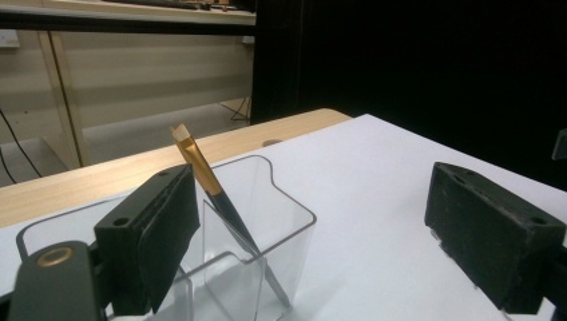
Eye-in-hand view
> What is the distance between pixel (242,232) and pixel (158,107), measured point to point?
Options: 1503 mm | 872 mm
1503 mm
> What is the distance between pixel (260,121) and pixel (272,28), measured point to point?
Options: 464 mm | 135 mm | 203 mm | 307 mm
464 mm
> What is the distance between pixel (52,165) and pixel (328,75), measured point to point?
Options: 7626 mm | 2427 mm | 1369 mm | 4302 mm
1369 mm
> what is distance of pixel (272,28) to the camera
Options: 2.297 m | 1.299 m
1.299 m
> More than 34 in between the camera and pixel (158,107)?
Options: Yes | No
Yes
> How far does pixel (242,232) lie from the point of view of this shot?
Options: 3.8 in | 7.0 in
7.0 in
